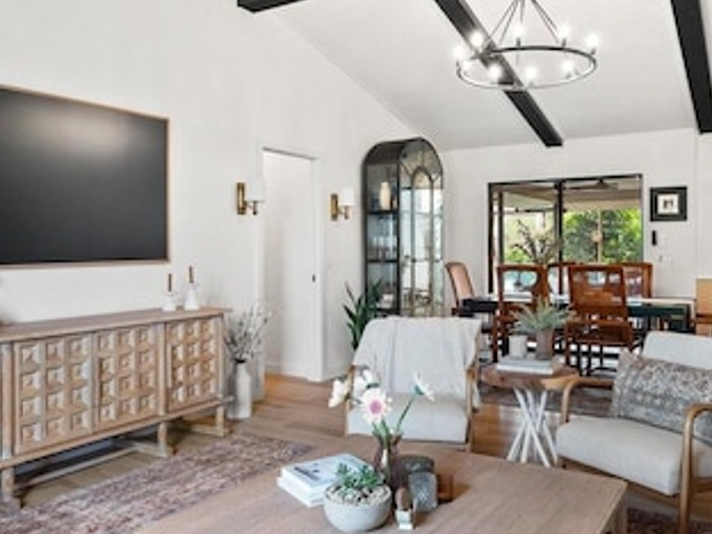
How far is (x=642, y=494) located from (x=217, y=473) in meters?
2.17

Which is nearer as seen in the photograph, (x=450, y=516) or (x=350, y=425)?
(x=450, y=516)

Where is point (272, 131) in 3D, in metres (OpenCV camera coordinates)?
(-0.67, -1.13, 5.31)

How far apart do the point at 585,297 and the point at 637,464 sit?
231cm

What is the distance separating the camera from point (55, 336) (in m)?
3.36

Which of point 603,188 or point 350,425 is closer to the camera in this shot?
point 350,425

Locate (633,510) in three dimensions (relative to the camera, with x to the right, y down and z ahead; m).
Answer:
(1.33, 1.16, 2.98)

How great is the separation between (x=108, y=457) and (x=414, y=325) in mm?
1947

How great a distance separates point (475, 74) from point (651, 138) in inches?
112

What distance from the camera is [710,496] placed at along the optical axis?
3.13 metres

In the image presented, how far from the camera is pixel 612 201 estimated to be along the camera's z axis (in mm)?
7111

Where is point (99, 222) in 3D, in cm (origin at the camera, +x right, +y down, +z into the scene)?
(-157, -28, 408)

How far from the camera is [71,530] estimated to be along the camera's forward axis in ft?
9.61

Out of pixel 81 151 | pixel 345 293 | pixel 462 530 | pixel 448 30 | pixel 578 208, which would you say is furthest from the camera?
pixel 578 208

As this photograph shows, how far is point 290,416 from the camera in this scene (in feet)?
15.4

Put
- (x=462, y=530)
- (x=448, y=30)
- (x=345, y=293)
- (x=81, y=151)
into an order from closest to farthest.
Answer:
(x=462, y=530), (x=81, y=151), (x=448, y=30), (x=345, y=293)

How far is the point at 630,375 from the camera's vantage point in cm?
297

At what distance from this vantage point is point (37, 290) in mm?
3789

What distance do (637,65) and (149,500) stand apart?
4.97m

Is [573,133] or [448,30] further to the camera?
[573,133]

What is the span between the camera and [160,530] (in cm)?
187

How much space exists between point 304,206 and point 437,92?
179 centimetres

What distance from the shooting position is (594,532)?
5.80ft
